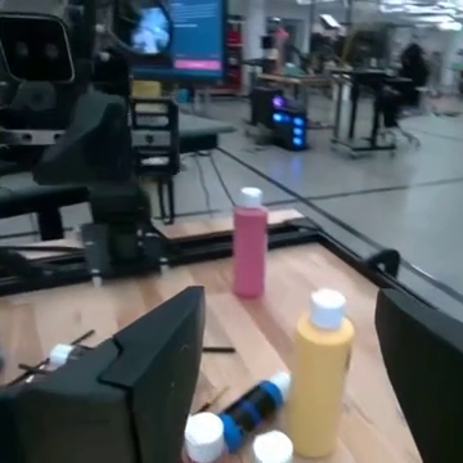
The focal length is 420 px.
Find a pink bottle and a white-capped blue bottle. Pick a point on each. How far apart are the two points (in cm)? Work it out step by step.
Pink bottle: pixel (250, 211), depth ~ 58.5 cm
White-capped blue bottle: pixel (259, 404), depth ~ 40.9 cm
Offset in the image plane ~ 19.8 cm
Depth offset = 58.5 - 40.9 = 17.6 cm
Straight-line distance = sqrt(offset in the image plane**2 + depth offset**2) = sqrt(19.8**2 + 17.6**2) = 26.5 cm
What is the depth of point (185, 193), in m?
3.561
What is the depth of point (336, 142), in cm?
508.3
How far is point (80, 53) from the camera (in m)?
0.283
